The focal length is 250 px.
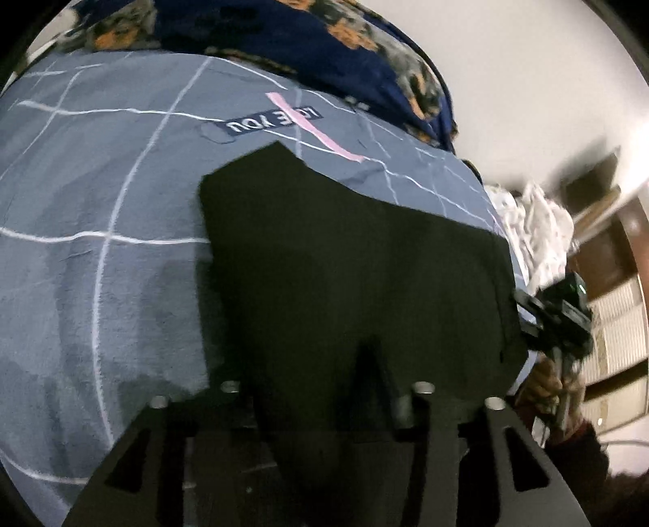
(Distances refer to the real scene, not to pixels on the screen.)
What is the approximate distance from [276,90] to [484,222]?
0.503 metres

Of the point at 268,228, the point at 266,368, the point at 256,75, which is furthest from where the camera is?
the point at 256,75

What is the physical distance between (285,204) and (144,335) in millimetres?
106

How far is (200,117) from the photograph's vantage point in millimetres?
159

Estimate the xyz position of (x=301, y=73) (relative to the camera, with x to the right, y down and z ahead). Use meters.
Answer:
(-0.032, -0.273, 0.257)

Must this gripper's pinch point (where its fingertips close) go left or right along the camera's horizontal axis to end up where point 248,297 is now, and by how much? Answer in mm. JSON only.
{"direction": "left", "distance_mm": 37}

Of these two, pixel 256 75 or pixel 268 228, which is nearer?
pixel 268 228

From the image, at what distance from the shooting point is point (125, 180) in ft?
0.357

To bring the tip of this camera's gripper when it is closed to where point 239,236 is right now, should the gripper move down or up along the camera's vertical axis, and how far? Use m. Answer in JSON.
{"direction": "up", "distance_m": 0.055}

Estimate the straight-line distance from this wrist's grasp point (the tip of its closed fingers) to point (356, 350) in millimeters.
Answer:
18

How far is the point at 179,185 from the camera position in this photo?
0.425ft

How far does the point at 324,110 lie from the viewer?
269mm

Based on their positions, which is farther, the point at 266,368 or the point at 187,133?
the point at 187,133

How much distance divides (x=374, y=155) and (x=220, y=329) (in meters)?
0.266

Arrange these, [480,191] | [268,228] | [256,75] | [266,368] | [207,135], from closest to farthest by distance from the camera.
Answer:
[266,368] → [268,228] → [207,135] → [256,75] → [480,191]

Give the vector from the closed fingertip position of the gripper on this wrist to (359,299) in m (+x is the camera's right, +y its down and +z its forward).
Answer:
(0.021, -0.020, 0.015)

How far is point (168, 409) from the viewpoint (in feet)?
0.200

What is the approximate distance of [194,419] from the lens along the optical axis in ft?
0.198

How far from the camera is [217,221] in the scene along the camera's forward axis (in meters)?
0.128

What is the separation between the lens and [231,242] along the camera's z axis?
12.3cm

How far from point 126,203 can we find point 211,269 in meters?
0.068

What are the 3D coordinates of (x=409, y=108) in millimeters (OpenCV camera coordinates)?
(145, -288, 346)

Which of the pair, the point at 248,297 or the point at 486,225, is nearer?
the point at 248,297

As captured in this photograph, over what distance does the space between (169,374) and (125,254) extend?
0.065 meters

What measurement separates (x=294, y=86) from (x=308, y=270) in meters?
0.276

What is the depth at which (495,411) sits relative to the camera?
6.0 cm

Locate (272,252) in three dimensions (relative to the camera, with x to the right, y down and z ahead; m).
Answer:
(-0.027, -0.011, 0.125)
